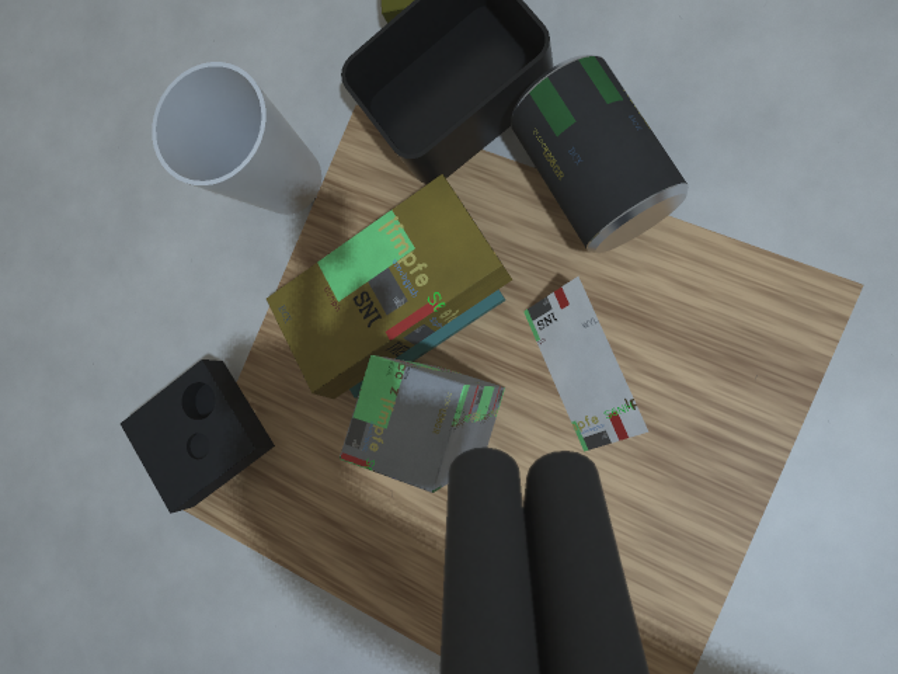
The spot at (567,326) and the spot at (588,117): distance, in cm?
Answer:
13
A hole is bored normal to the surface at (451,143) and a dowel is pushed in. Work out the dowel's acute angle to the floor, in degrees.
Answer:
1
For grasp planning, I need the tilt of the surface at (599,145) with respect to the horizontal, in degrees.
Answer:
2
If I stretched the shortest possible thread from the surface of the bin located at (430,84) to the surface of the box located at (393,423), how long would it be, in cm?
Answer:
14
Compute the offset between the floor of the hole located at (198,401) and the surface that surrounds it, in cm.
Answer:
2
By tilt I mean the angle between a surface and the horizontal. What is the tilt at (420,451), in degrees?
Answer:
0
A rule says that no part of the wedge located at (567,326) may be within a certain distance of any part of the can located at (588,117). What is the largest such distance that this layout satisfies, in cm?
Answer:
2
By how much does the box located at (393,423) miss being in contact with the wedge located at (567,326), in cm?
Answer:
3
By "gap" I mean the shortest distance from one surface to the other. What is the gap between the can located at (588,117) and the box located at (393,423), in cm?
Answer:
11
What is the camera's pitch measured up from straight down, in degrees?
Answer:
14
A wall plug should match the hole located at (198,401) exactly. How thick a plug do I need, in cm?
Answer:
3
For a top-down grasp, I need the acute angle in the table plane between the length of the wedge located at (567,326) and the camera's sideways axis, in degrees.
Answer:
68
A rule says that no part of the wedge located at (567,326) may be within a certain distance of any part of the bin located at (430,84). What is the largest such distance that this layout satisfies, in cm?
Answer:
12
